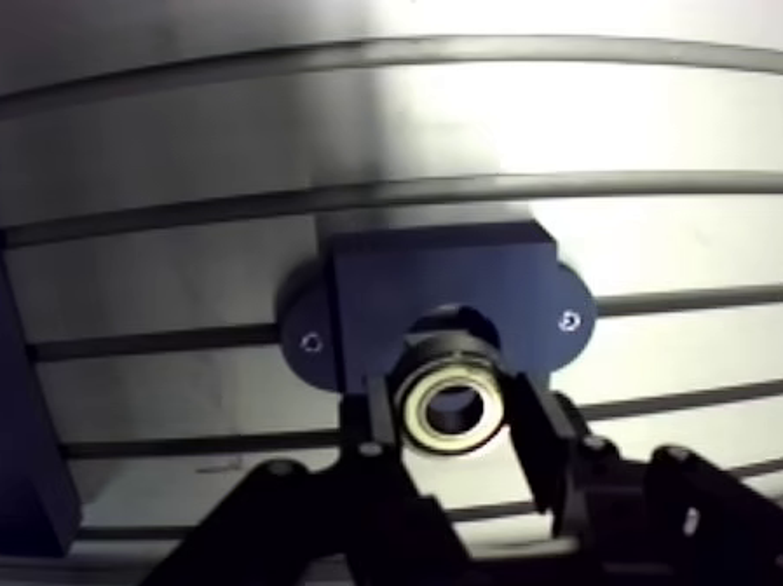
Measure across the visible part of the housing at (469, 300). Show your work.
True span ~ 11.5 cm
Opposite edges: (278, 322), (587, 288)
Span in the image = sqrt((587 - 278)**2 + (322 - 288)**2) = 311 px
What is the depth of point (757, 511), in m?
0.107
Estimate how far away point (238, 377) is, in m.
0.262
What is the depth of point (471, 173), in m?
0.225
